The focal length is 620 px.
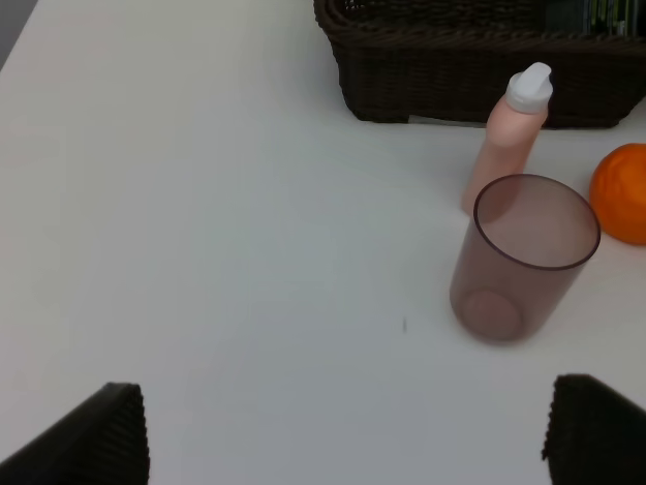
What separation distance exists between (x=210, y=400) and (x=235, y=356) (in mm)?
32

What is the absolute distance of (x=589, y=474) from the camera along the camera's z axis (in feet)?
0.344

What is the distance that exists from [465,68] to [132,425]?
41.2 cm

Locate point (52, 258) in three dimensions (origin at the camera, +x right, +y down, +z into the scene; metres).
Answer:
(-0.185, 0.011, 0.434)

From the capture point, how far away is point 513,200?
369 mm

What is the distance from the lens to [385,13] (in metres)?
0.588

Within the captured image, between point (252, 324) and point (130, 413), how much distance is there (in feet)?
0.982

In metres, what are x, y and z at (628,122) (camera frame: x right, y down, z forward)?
(0.264, -0.103, 0.544)

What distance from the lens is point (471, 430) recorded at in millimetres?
376

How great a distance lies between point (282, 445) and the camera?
0.366 metres

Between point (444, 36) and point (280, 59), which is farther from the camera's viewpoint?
point (280, 59)

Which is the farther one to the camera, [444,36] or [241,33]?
[241,33]

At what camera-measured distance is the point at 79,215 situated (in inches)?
17.96

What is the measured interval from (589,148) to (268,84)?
277 mm

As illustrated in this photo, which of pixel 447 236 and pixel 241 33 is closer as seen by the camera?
pixel 447 236

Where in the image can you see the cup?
(526, 258)

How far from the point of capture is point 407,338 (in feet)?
1.347

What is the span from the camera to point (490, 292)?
0.363 metres
